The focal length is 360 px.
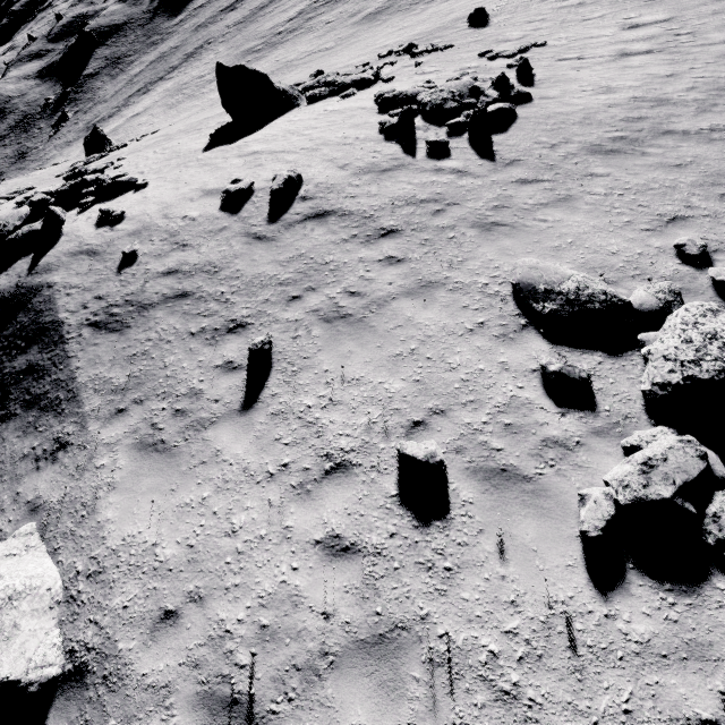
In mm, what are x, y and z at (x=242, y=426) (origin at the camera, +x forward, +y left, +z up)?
(6367, 2099, -1124)

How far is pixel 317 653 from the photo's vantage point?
13.9ft

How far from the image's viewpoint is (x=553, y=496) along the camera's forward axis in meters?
4.76

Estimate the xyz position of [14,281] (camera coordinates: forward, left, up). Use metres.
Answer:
(11.07, 10.64, 2.47)

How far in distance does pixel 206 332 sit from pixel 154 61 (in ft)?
319

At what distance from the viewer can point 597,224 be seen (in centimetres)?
780

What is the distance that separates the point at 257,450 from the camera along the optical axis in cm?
600

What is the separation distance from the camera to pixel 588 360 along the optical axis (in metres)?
5.89

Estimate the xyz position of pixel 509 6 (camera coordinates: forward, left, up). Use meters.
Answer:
(22.00, -8.90, 21.62)

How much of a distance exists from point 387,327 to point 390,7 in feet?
139

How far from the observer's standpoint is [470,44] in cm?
1847

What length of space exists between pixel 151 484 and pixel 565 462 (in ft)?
21.1

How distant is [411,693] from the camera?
3898 mm

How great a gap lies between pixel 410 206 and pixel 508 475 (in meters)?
7.08

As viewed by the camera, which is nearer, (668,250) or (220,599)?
(220,599)

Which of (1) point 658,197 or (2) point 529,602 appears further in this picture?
(1) point 658,197

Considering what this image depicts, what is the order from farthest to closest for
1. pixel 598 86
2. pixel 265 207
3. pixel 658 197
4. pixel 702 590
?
pixel 598 86 > pixel 265 207 > pixel 658 197 > pixel 702 590

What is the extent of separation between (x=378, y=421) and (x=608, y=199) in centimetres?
748

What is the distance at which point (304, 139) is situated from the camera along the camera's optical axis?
43.2 feet

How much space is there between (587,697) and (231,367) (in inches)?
272

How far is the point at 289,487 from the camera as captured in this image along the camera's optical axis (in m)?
5.46

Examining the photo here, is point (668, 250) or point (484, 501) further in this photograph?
point (668, 250)

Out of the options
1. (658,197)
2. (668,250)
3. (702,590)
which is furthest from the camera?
(658,197)
